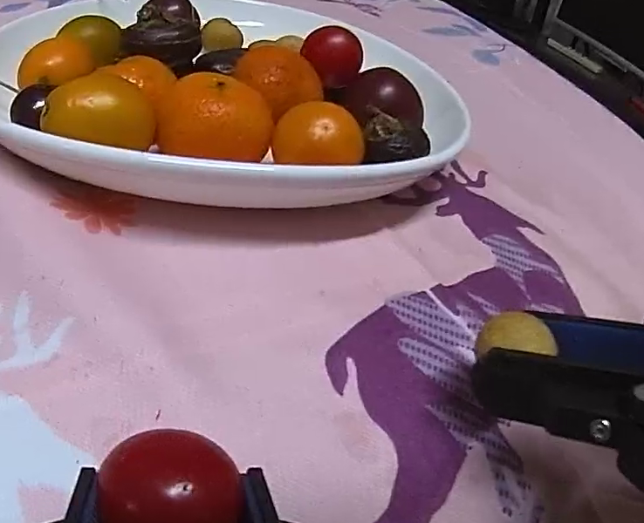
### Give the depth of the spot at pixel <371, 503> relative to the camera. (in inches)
5.1 in

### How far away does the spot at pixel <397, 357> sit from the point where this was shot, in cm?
16.6 cm

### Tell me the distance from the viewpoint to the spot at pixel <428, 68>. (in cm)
30.5 cm

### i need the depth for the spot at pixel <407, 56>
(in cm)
31.7 cm

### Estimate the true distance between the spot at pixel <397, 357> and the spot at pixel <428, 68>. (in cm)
20.5 cm

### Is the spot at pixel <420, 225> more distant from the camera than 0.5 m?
No

